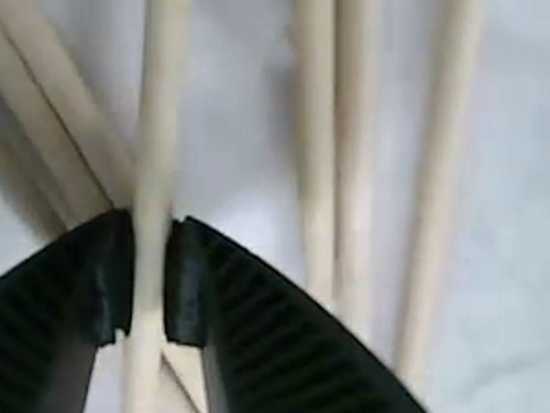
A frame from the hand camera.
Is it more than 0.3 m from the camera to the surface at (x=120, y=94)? no
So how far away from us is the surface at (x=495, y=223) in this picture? 0.144 m
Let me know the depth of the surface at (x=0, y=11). 0.117 m
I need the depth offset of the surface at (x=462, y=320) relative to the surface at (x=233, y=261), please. 0.033 m
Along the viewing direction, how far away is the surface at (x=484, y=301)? 0.150 m
